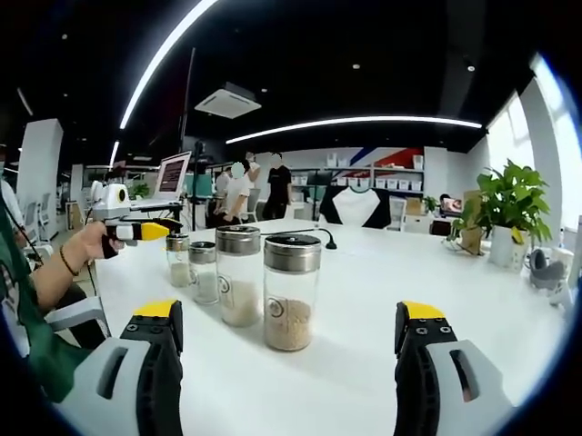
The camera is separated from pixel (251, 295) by 21 centimeters.
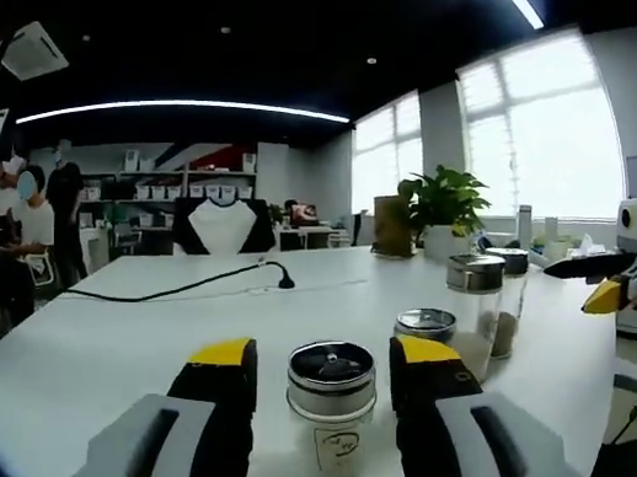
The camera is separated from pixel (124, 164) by 371 centimeters.
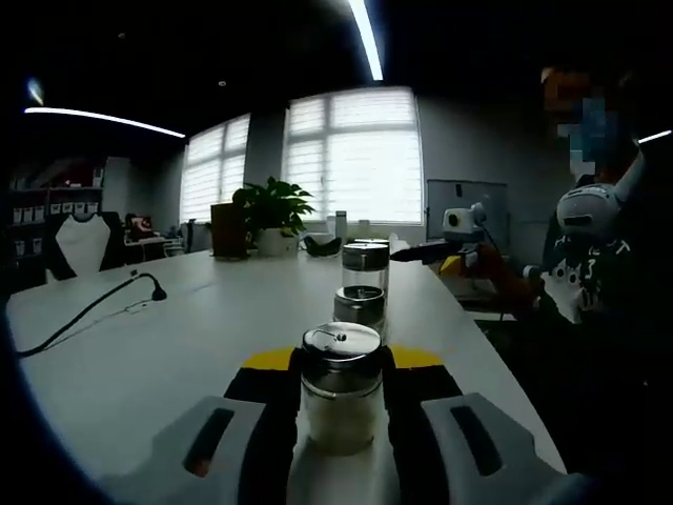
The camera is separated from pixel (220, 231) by 92 centimeters.
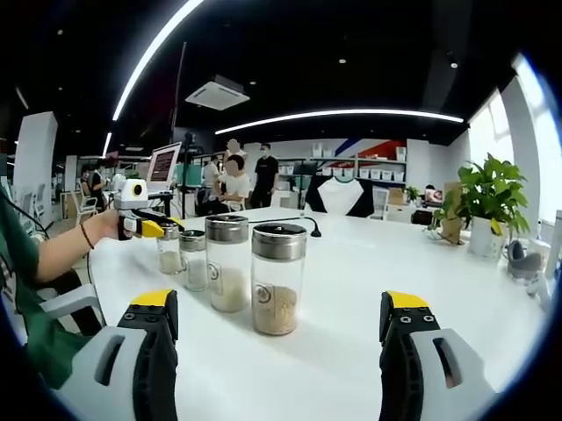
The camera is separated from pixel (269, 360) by 14 centimeters.
